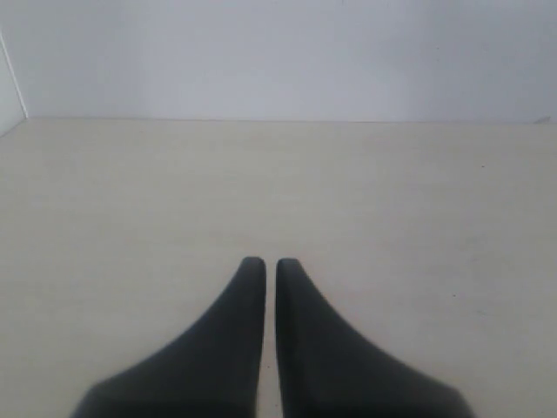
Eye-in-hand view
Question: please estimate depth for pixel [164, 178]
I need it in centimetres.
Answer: 50.0 centimetres

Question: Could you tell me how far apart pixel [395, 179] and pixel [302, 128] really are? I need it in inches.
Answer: 6.9 inches

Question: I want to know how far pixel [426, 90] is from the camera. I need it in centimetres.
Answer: 59.0 centimetres

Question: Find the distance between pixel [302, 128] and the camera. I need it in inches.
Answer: 24.2 inches

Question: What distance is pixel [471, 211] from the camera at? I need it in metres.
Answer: 0.442 metres

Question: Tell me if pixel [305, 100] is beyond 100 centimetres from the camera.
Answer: no

